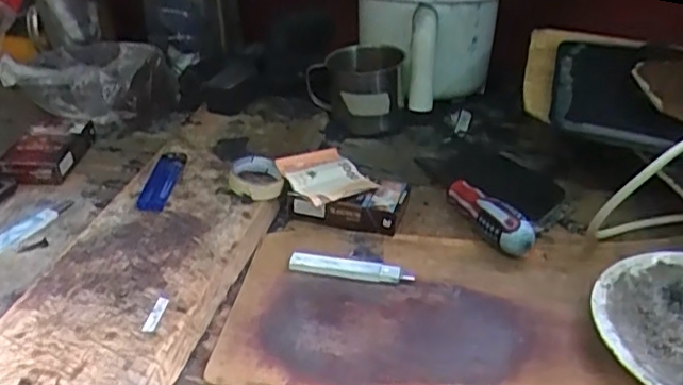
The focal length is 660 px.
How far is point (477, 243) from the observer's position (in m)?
0.53

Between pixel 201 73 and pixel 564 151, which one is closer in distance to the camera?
pixel 564 151

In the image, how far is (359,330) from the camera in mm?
443

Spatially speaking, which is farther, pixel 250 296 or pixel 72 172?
pixel 72 172

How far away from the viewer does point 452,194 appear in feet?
1.88

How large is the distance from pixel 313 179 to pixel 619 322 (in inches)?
10.18

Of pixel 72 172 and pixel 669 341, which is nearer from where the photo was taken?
pixel 669 341

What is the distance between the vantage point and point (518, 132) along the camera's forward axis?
0.66 meters

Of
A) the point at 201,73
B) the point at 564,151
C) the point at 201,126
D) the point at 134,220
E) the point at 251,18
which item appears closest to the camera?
the point at 134,220

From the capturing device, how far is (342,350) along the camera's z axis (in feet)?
1.40

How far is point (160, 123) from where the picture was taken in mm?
705

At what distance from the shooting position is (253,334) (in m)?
0.44

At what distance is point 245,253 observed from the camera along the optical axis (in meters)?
0.50

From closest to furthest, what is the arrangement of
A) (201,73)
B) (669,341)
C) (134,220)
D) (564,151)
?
1. (669,341)
2. (134,220)
3. (564,151)
4. (201,73)

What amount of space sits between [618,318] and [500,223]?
114 mm

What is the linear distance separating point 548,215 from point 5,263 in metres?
0.45

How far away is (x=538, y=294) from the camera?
481 mm

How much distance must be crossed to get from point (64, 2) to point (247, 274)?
19.12 inches

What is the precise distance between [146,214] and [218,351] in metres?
0.15

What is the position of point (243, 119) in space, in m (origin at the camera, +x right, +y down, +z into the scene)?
(-0.102, -0.076, 0.679)

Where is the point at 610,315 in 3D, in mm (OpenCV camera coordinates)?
(180, 83, 440)

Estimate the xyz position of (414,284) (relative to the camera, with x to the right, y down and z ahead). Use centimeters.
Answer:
(5.4, 6.8, 48.3)

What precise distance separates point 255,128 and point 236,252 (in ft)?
0.69
